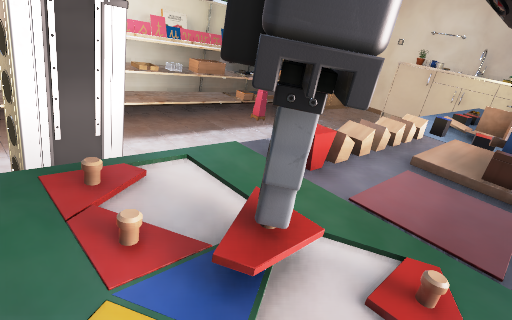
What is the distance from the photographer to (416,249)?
0.254 m

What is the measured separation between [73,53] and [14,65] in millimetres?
102

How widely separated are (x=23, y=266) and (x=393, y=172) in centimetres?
45.3

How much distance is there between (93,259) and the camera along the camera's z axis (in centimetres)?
17.8

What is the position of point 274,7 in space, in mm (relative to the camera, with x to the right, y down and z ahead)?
(7, -54, 109)

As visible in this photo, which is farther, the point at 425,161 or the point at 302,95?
the point at 425,161

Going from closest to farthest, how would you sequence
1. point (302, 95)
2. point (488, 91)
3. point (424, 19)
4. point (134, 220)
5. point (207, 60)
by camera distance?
1. point (302, 95)
2. point (134, 220)
3. point (207, 60)
4. point (488, 91)
5. point (424, 19)

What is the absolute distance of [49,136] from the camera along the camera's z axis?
25.24 inches

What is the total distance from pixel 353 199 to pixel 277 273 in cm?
17.7

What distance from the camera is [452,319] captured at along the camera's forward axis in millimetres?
188

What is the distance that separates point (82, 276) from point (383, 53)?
5802mm

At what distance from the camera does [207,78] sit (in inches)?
141.07

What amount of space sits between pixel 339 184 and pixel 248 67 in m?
3.769

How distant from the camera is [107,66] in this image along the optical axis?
67.3 cm

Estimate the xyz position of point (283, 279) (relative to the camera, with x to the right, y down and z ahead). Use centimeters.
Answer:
(1.8, 7.7, 20.1)

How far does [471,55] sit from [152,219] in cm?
539.3

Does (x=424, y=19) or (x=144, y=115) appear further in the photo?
(x=424, y=19)

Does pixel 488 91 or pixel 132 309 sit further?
pixel 488 91

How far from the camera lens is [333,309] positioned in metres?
0.186

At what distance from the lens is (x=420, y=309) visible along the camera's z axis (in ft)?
0.626

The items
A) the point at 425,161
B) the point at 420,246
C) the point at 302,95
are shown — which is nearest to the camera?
the point at 302,95

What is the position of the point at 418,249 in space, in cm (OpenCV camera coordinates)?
(13.3, 7.3, 25.5)

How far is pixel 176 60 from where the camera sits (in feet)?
10.569
